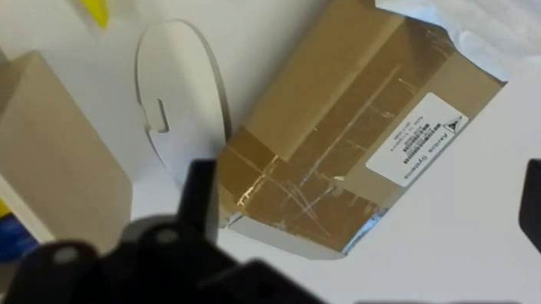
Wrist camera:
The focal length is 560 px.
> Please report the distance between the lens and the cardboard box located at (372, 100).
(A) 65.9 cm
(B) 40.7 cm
B
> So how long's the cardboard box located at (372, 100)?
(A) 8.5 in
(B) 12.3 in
A
